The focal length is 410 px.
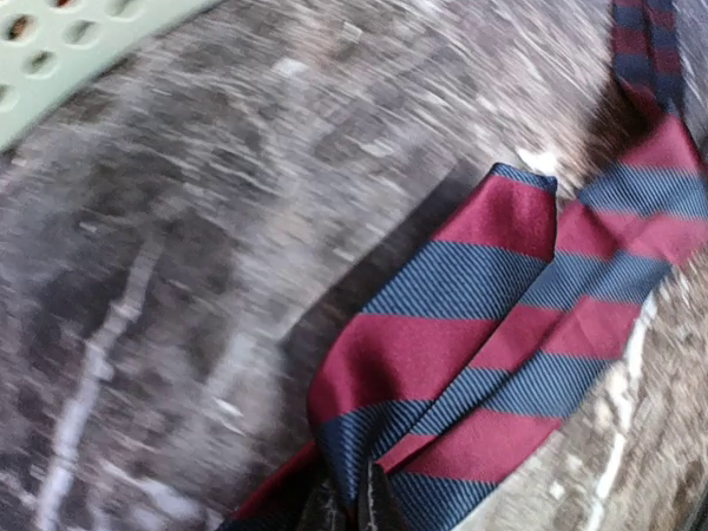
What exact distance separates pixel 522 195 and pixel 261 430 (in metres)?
0.097

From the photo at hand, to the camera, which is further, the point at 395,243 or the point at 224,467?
the point at 395,243

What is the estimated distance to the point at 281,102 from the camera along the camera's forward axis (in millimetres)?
116

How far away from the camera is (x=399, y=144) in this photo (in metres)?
0.122

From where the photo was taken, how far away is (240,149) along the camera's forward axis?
0.110 m

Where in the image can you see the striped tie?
[471, 336]

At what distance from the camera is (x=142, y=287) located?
96 millimetres

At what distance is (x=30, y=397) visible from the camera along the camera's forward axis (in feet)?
0.269

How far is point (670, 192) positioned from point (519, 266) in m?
0.091

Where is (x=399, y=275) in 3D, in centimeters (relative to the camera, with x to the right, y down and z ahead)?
(1.1, 0.3, 10.1)

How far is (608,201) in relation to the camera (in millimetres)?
129

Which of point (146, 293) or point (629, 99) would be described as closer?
point (146, 293)

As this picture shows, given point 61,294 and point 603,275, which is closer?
point 61,294

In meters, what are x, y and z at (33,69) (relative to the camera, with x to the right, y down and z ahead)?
(-0.087, -0.054, 0.077)

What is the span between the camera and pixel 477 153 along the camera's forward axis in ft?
0.418

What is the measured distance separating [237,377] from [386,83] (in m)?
0.102

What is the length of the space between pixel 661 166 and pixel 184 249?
17.8 cm

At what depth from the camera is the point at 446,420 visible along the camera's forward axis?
0.103 meters
